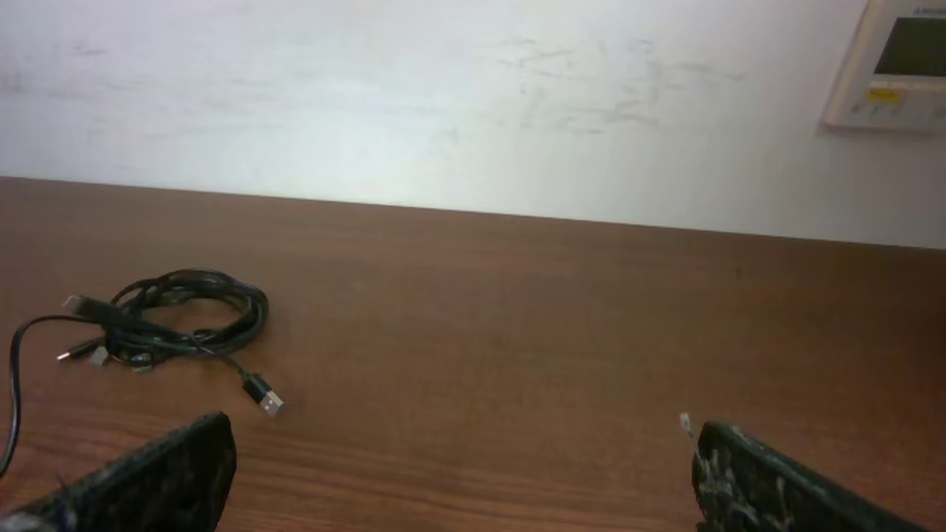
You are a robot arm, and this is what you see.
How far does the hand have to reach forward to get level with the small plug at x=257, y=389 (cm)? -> 18.9
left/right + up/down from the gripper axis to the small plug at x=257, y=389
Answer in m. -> 0.146 left / 0.143 down
